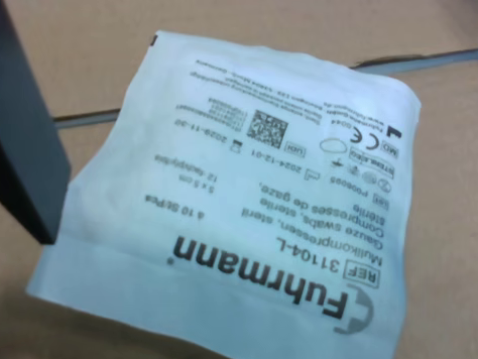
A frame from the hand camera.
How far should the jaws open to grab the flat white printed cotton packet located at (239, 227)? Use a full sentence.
From the image, the width of the flat white printed cotton packet located at (239, 227) is estimated at 69 millimeters.
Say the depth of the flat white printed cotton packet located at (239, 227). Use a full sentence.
In camera coordinates, the flat white printed cotton packet located at (239, 227) has a depth of 125 millimeters.
